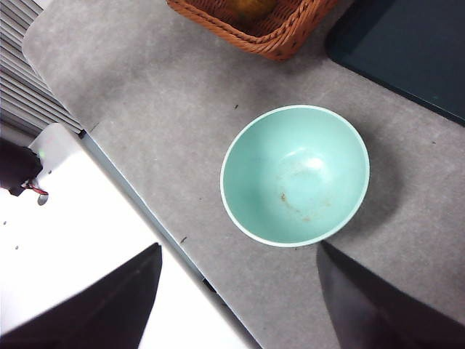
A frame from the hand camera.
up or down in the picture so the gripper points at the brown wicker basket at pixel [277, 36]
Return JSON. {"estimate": "up"}
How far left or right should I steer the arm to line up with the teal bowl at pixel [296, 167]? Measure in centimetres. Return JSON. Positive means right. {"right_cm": 5.5}
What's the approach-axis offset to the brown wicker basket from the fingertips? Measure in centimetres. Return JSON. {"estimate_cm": 22.5}
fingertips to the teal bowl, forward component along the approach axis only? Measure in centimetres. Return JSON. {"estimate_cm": 19.2}
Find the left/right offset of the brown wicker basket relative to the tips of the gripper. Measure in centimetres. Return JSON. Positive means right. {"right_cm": 3.5}
